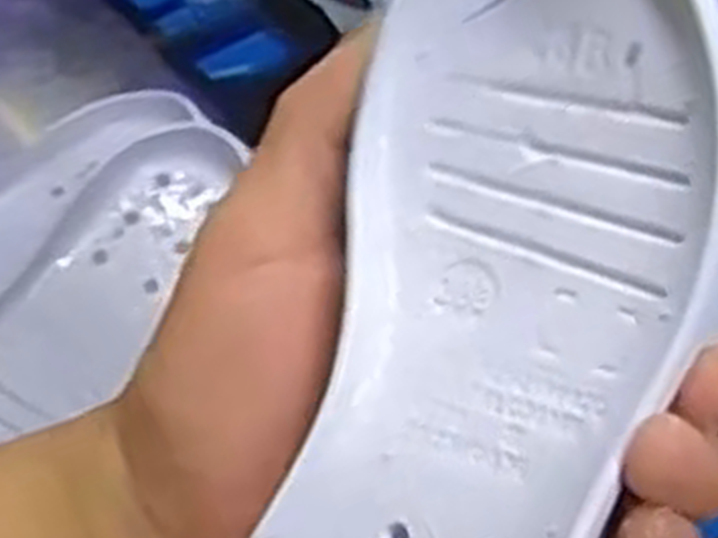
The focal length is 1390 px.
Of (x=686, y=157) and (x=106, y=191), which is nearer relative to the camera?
(x=686, y=157)

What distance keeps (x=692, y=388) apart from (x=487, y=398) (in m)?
0.044

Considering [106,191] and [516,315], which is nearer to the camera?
[516,315]

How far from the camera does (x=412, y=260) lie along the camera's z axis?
0.957 ft

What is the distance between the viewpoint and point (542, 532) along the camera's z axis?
26.9 cm

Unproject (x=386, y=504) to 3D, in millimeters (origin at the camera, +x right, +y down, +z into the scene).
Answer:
(6, 49, 285)

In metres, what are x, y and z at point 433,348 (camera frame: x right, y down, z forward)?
(0.015, 0.016, 0.287)

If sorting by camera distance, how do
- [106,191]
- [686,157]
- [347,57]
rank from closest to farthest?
[686,157], [347,57], [106,191]

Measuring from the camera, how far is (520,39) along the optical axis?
28.4 cm

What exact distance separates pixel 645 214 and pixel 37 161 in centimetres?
40.6

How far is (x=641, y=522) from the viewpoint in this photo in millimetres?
256

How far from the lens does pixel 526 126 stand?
0.936ft

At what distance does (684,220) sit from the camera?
0.877ft

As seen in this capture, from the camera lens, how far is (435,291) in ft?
0.950

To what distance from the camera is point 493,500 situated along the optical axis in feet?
0.903

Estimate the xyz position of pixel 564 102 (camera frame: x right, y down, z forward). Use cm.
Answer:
(4.1, -3.3, 28.1)

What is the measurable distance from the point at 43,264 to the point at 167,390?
0.911 feet

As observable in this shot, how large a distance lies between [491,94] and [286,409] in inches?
3.05

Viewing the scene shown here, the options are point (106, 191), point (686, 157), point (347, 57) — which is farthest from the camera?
point (106, 191)

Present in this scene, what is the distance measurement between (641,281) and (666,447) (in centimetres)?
3.5

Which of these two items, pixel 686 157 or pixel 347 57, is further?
pixel 347 57

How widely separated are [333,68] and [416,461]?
8.4 centimetres

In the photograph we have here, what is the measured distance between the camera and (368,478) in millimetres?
286
